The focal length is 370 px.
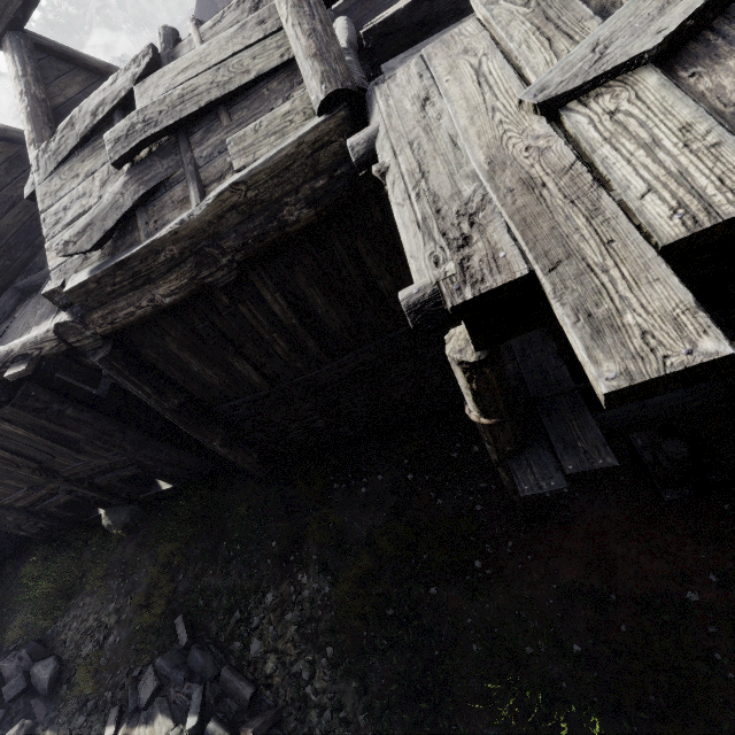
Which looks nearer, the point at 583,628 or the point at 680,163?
the point at 680,163

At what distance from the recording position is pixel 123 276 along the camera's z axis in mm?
4664

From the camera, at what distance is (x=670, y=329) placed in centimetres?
157

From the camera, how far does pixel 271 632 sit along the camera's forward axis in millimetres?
6246

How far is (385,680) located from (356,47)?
897cm

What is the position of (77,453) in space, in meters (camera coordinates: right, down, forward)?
(-5.89, 1.74, 7.47)

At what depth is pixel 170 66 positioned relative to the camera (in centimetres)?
444

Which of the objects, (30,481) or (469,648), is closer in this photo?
(469,648)

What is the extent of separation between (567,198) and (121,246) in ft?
16.6

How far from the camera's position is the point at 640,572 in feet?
15.6

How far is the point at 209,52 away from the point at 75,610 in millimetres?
11416

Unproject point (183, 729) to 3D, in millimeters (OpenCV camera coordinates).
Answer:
(-2717, 5342, 5418)

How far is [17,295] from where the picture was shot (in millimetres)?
7098

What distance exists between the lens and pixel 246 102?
13.5 feet

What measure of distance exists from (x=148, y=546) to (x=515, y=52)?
34.6 ft

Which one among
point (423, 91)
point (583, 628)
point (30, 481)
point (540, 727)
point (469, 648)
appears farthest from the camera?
point (30, 481)

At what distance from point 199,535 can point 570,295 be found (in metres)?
8.99

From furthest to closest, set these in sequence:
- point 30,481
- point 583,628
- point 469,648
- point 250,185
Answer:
point 30,481
point 469,648
point 583,628
point 250,185

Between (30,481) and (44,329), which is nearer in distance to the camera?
(44,329)

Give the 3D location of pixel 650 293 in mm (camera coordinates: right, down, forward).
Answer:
(1268, -332, 1646)

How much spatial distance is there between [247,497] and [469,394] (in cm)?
668

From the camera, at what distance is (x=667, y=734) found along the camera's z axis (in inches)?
148

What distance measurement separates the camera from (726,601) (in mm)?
4262
